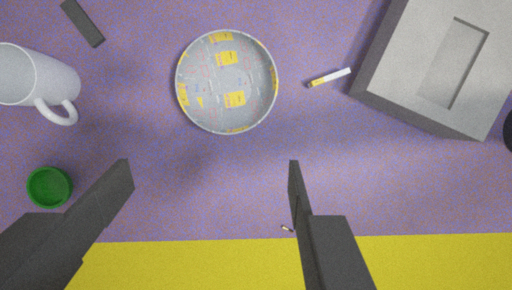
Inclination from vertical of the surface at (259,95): 49°
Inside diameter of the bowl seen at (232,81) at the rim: 0.124 m
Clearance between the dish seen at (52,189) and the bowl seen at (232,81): 0.211 m
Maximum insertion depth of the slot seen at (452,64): 0.006 m
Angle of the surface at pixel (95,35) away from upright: 89°
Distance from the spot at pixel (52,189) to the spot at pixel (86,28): 0.244 m
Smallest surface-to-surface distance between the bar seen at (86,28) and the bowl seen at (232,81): 0.134 m
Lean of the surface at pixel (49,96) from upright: 2°
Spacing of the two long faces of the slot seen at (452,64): 0.046 m
